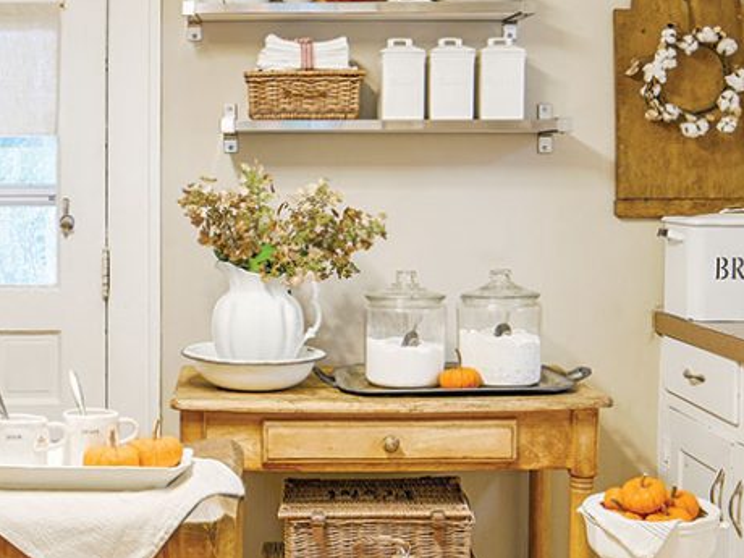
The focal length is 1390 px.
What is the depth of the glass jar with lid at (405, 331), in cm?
320.1
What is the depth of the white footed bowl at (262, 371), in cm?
311.5
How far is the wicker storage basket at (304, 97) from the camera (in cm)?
330.1
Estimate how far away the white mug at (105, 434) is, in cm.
205.3
